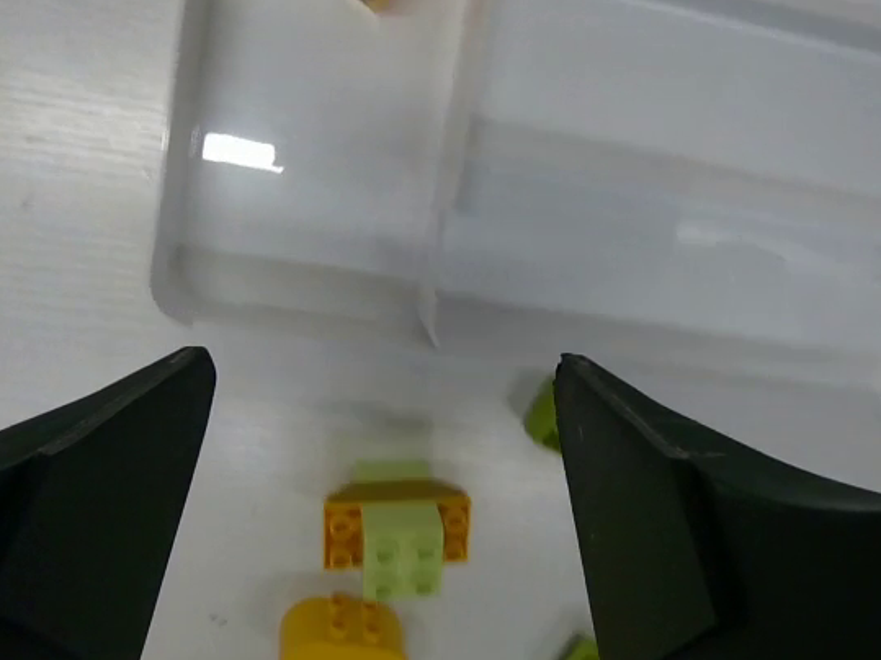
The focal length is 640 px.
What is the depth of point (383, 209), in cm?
27.9
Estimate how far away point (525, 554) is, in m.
0.327
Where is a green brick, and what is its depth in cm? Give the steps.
Pixel: (404, 539)
Endpoints: (403, 503), (403, 597)
Apparent span = 597 - 503 = 94 px
True span: about 3.6 cm
Depth = focal length * true span / apparent span = 640 * 3.6 / 94 = 24.5 cm
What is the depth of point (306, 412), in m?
0.294
